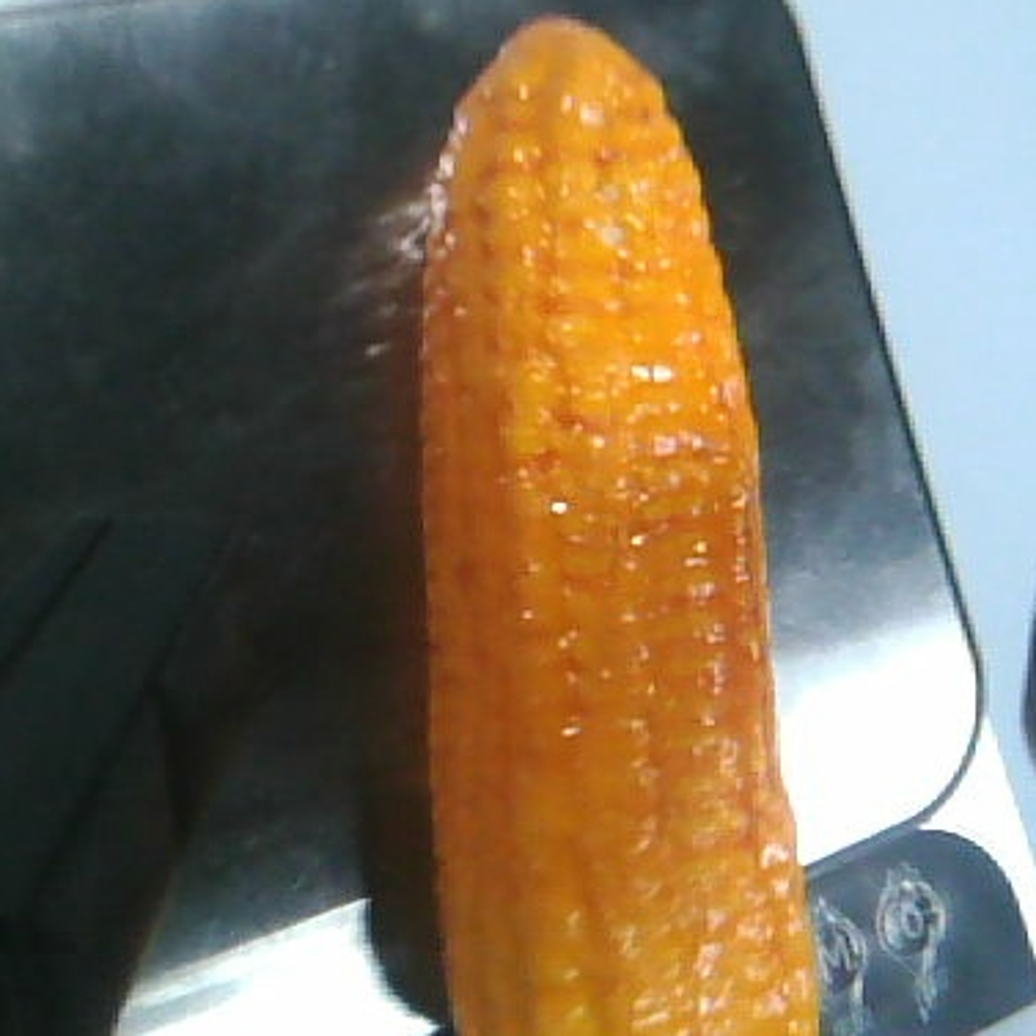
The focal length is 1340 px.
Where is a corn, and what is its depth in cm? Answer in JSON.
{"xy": [622, 891], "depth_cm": 14.4}
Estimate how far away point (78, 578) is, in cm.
9.7
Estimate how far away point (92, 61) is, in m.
0.175
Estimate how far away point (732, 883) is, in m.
0.147
